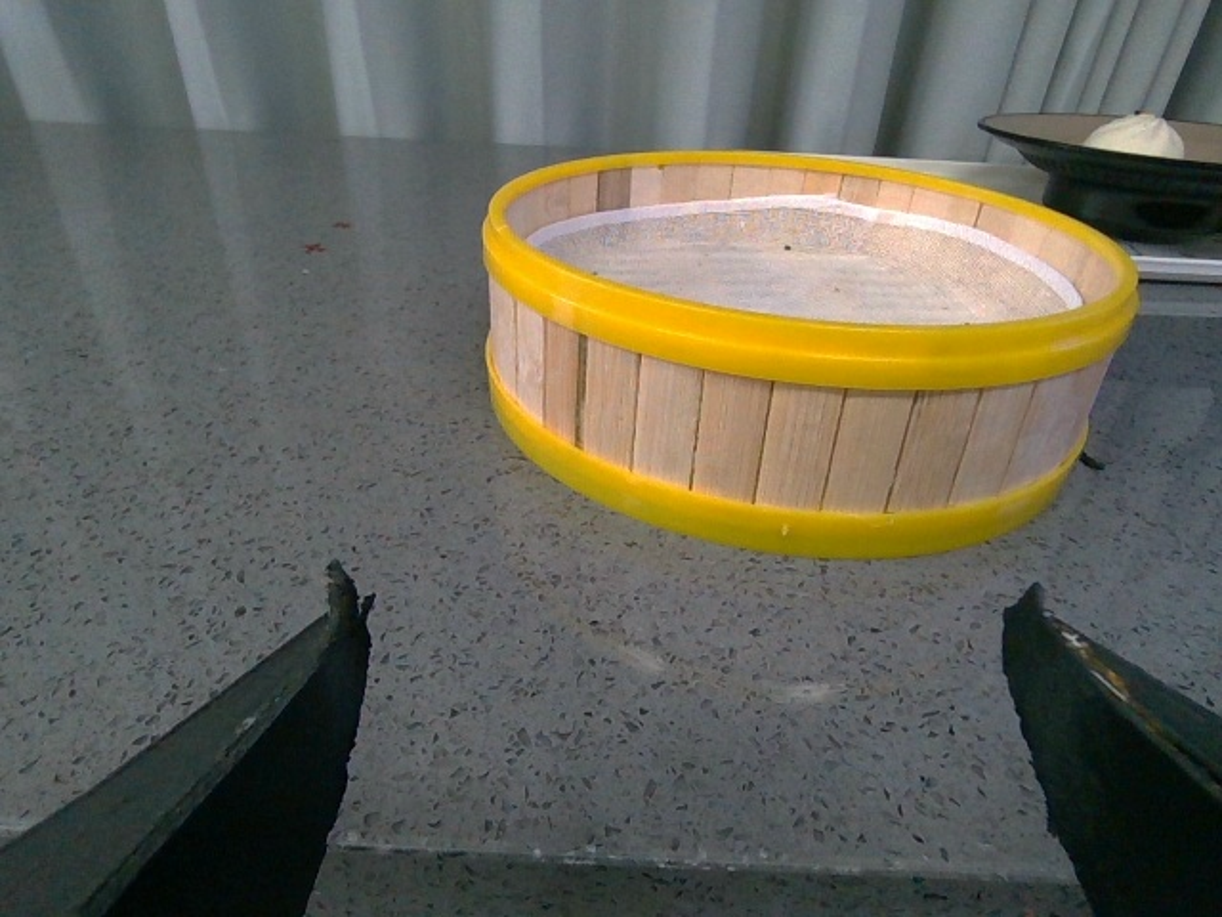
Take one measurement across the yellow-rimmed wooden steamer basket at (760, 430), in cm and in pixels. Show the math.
True size ≈ 18.1 cm
Edges: (492, 316), (1094, 392)
Size in pixels = √((1094 - 492)² + (392 - 316)²) = 607 px
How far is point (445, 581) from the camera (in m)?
0.198
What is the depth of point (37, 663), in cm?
16.9
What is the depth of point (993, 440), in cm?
20.1
